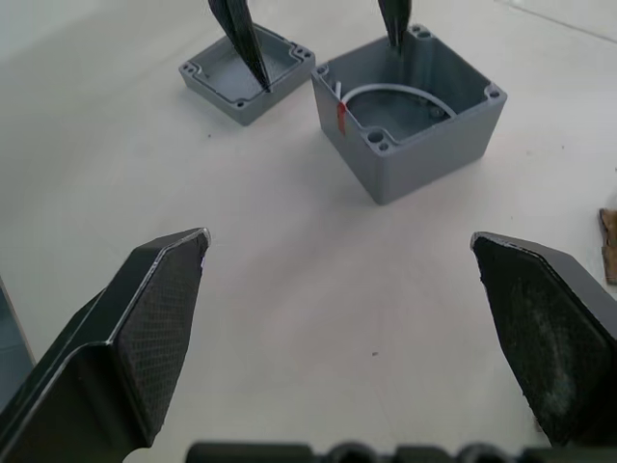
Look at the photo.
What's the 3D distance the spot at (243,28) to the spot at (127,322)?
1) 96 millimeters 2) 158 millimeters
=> 2)
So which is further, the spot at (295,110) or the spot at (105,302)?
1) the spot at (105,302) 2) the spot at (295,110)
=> 2)
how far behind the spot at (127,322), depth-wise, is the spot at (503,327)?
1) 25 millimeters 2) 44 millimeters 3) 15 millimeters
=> 1)
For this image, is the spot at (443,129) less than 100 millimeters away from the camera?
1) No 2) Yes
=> 1)
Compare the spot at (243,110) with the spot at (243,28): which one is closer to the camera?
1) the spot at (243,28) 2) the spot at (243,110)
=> 1)
